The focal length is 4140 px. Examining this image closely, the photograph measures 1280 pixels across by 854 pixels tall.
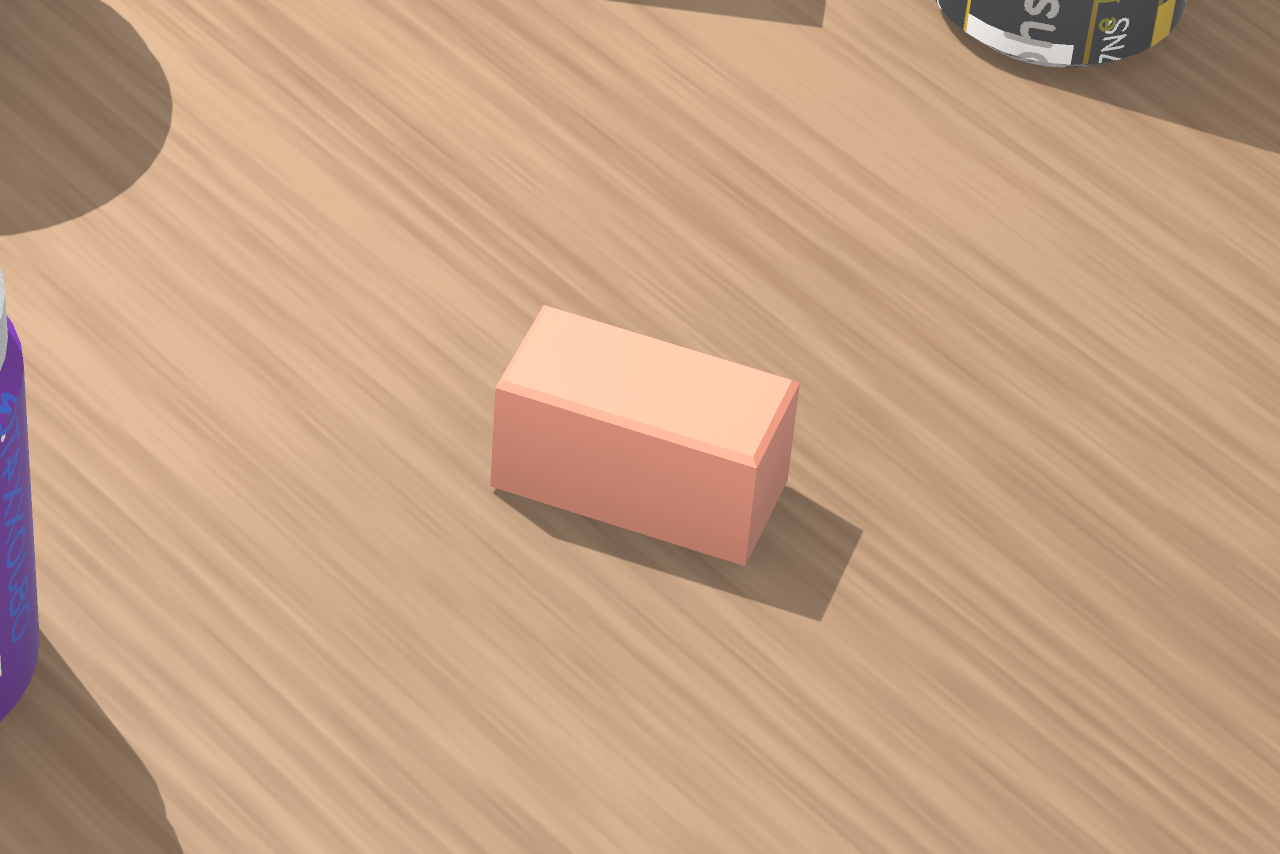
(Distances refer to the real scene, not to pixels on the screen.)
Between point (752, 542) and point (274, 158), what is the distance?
0.16 meters

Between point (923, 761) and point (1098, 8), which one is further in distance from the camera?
point (1098, 8)

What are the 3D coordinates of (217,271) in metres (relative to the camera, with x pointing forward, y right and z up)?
(0.897, -0.091, 0.034)

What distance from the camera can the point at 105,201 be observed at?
2.988 ft

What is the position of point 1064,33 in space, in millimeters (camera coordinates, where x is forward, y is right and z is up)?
(949, 97, 90)

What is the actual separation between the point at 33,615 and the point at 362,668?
6.7cm

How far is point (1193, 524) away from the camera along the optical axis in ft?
2.83

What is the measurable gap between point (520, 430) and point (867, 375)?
0.287ft

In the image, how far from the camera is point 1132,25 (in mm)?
952

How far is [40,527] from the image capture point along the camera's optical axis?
0.84 metres

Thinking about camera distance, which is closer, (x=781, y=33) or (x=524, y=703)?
(x=524, y=703)

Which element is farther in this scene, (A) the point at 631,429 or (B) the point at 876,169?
(B) the point at 876,169

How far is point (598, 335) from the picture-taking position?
2.772ft

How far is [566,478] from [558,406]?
0.064 feet

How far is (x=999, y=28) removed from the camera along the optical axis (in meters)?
0.95

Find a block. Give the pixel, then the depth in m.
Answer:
(643, 434), 0.828 m

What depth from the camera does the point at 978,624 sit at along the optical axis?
837 mm

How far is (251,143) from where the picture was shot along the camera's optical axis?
0.93 metres
